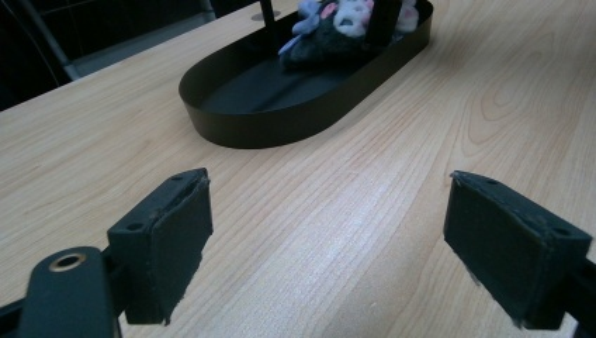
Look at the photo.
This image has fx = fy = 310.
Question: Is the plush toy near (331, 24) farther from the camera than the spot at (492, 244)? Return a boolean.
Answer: True

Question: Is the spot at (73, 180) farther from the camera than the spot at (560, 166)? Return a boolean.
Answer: True

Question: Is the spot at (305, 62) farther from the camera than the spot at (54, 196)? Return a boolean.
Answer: True

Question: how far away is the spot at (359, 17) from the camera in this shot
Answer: It's roughly 0.278m from the lens.

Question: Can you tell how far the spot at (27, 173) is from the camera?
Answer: Around 0.248m.

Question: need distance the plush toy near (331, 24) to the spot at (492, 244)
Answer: approx 0.261m

